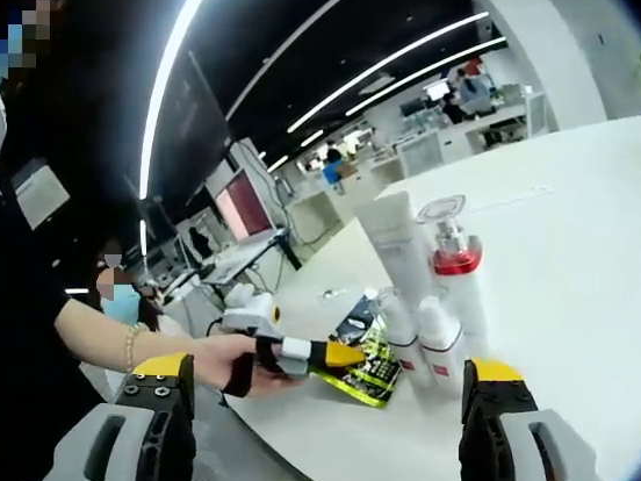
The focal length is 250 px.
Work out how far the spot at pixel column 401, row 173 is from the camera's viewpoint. 247.1 centimeters
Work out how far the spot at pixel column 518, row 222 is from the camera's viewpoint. 34.1 centimeters
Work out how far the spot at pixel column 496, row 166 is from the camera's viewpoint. 63.6 centimeters
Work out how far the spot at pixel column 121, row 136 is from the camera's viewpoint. 206.9 centimeters
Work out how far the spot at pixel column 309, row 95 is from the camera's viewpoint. 429.1 centimeters
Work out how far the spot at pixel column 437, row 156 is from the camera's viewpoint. 180.0 centimeters
